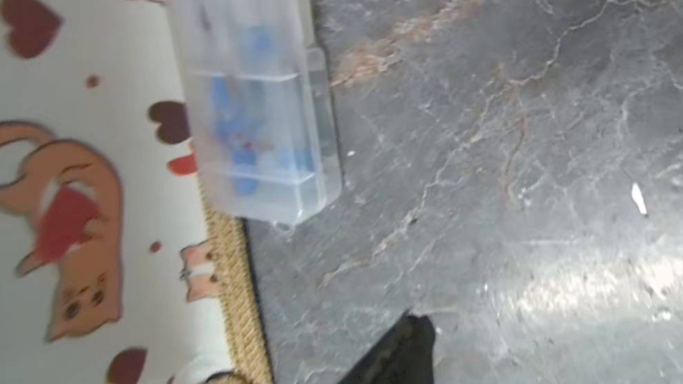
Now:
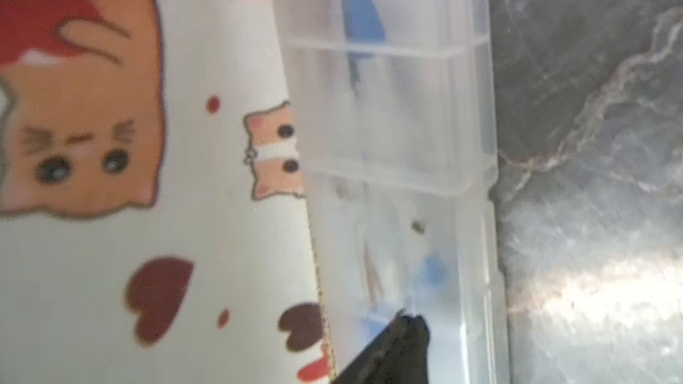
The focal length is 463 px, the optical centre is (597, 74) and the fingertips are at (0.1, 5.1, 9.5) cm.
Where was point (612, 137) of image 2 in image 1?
out of view
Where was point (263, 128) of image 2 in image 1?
out of view
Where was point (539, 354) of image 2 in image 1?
[357, 118]
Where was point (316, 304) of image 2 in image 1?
[182, 104]
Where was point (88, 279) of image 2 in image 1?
out of view
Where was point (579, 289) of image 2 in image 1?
[378, 53]
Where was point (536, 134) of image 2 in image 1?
out of view
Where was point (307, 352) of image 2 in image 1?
[176, 146]
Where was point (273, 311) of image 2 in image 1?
[143, 99]
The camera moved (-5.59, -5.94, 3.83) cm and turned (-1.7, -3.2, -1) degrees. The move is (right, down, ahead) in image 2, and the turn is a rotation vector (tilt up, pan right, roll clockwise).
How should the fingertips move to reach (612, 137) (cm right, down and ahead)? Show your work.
Match in image 1: out of view, so can't triangulate
Depth ≈ 9.8 cm
Right of the camera = (x - centre x) * depth / focal length = (612 - 597) * 9.8 / 463 = 0.3 cm
Down from the camera = (y - centre y) * depth / focal length = (137 - 74) * 9.8 / 463 = 1.3 cm
From the fingertips = (right, down, depth) - fingertips = (0.3, 1.3, 9.8) - (0.1, 5.1, 9.5) = (0.2, -3.8, 0.3) cm
Between the fingers? no
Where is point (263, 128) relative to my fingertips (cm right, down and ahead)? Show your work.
Match in image 1: out of view, so can't triangulate
Depth ≈ 11.1 cm
Right of the camera = (x - centre x) * depth / focal length = (263 - 597) * 11.1 / 463 = -8.0 cm
Down from the camera = (y - centre y) * depth / focal length = (128 - 74) * 11.1 / 463 = 1.3 cm
From the fingertips = (right, down, depth) - fingertips = (-8.0, 1.3, 11.1) - (0.1, 5.1, 9.5) = (-8.1, -3.8, 1.6) cm
Between the fingers? no
